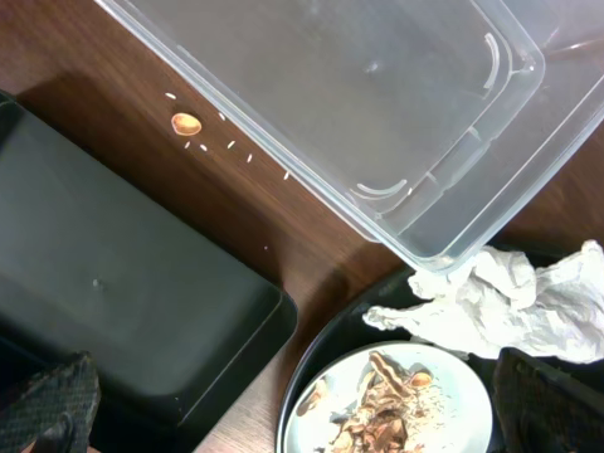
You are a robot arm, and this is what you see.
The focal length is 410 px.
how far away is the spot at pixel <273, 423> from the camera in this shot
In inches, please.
14.4 in

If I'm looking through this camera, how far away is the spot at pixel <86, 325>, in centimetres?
32.5 cm

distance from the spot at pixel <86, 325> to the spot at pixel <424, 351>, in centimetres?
27.9 cm

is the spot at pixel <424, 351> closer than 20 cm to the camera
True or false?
false

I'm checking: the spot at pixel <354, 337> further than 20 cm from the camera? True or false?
true

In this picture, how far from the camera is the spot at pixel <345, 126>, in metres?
0.308 m

